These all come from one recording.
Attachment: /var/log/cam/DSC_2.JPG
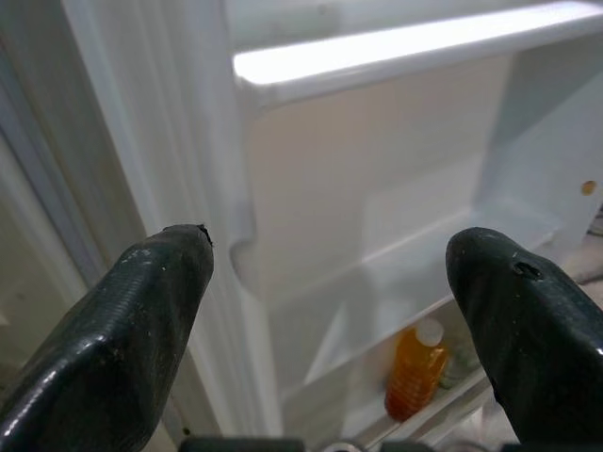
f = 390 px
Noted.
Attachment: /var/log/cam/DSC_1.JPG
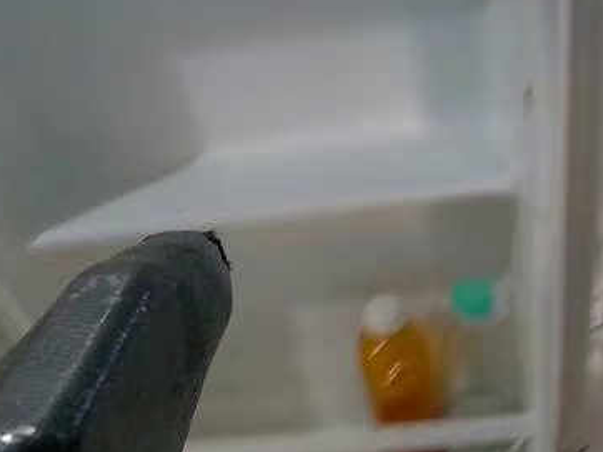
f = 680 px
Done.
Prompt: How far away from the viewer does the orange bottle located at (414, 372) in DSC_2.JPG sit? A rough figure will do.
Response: About 0.47 m

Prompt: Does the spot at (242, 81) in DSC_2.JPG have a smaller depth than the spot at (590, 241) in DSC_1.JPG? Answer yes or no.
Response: Yes

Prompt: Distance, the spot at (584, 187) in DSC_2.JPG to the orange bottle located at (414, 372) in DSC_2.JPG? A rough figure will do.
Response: About 0.27 m

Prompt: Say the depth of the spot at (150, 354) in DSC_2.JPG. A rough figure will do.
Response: About 0.07 m

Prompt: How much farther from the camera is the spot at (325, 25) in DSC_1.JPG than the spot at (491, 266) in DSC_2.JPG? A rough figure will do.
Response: 0.32 m

